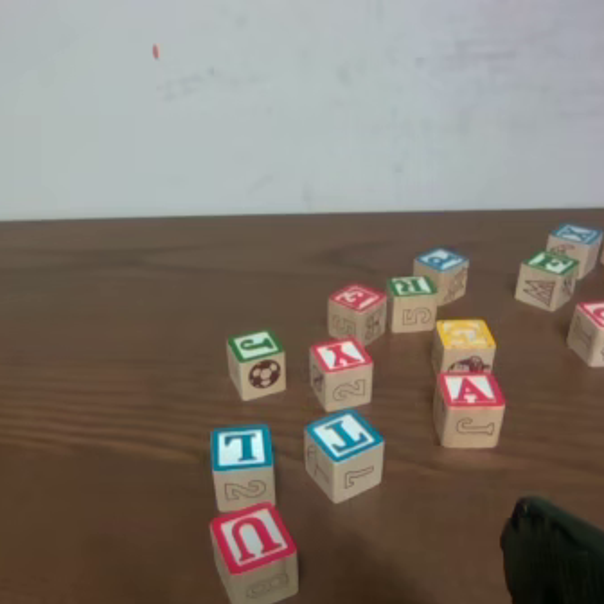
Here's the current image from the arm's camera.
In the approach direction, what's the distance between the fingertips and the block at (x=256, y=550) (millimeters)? ~107 mm
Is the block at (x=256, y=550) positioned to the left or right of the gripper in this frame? right
